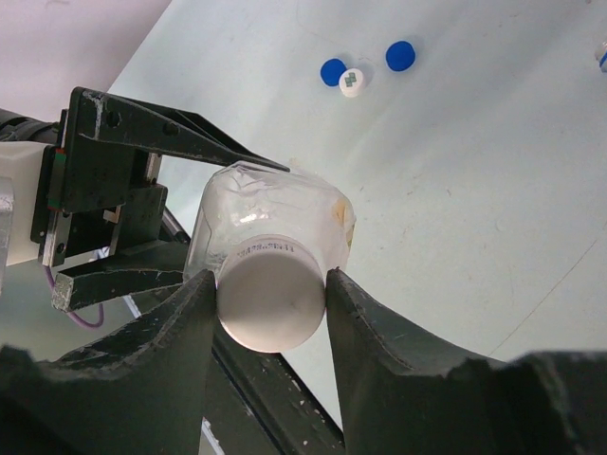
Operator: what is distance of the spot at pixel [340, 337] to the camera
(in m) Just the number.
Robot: 0.112
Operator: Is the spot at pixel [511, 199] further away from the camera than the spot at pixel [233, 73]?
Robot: no
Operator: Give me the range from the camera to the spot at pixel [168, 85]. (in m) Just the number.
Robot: 0.615
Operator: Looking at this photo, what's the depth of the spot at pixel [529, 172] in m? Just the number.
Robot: 0.384
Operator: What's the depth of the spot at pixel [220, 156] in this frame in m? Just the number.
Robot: 0.228
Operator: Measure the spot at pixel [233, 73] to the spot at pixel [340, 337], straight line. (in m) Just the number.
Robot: 0.523
